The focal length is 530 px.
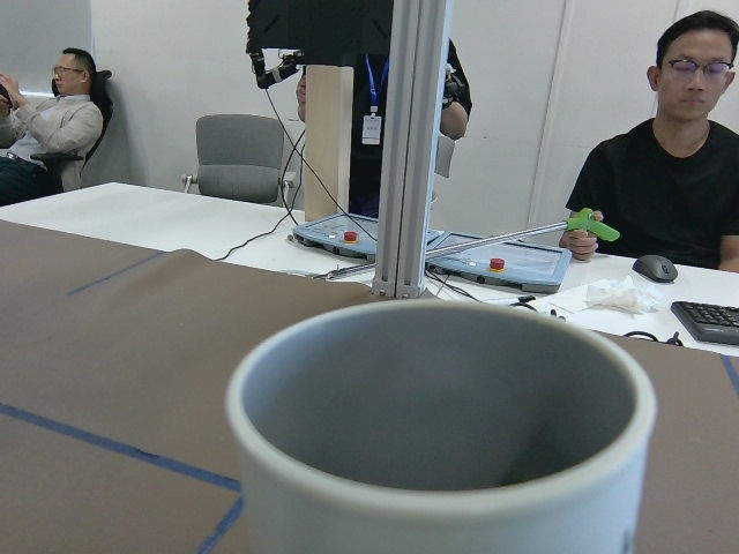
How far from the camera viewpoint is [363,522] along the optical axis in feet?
0.266

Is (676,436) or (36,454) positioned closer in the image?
(36,454)

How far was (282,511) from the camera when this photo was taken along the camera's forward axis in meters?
0.090

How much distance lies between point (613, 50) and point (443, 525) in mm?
2527

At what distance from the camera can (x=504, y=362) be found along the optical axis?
0.453 feet

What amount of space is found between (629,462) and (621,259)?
1.302m

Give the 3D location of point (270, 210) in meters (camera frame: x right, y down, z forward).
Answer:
(-0.284, -0.183, 1.510)

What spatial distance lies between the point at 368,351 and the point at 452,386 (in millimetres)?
25

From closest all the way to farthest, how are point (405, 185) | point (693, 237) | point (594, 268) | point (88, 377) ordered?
point (88, 377)
point (405, 185)
point (594, 268)
point (693, 237)

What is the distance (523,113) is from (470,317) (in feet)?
7.975

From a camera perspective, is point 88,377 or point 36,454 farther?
point 88,377

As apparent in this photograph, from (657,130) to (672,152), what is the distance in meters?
0.072

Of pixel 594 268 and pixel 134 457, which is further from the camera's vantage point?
pixel 594 268

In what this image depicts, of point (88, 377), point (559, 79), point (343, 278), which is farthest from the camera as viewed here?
point (559, 79)

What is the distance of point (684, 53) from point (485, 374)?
4.869ft

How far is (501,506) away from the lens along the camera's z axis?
81 millimetres

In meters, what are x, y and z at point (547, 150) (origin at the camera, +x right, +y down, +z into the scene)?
(0.791, -0.557, 2.387)

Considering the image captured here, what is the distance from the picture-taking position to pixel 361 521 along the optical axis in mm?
81

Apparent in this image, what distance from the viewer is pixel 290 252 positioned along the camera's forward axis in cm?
120.1

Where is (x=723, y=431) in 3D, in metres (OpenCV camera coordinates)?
(0.329, 0.146, 0.496)

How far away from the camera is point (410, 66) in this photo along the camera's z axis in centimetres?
61.5

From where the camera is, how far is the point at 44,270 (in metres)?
0.769

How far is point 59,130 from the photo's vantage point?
246.6 cm
